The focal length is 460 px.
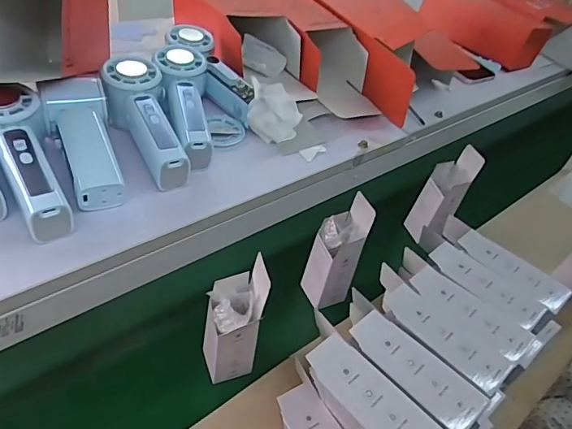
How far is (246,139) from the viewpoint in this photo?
513 mm

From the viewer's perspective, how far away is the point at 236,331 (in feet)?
2.272

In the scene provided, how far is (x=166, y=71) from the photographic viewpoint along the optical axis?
483 mm

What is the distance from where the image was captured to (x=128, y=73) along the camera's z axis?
45.5 centimetres

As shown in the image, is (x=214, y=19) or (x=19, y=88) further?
(x=214, y=19)

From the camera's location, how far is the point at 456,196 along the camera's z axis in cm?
102.7

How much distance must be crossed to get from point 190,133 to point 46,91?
0.134 metres

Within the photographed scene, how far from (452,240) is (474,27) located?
391mm

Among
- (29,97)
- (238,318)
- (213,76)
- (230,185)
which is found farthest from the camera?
(238,318)

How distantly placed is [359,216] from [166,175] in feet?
1.671

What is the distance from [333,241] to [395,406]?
1.093ft

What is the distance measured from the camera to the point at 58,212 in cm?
34.6

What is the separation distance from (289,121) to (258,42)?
0.153 metres

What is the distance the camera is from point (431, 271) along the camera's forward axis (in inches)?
30.12

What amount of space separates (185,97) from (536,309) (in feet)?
2.071

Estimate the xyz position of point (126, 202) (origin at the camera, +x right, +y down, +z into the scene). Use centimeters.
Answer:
(-14.3, -1.1, 40.8)

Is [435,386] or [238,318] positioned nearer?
[435,386]

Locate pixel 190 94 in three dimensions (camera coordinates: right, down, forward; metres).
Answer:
(-0.099, -0.124, 0.472)

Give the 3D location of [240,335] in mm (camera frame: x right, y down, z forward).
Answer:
(-70, 186, 700)

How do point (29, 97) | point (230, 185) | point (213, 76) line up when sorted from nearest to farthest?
1. point (29, 97)
2. point (230, 185)
3. point (213, 76)

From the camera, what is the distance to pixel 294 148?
516mm

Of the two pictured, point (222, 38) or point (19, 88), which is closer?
point (19, 88)

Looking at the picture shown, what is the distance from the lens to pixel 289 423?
0.687 metres
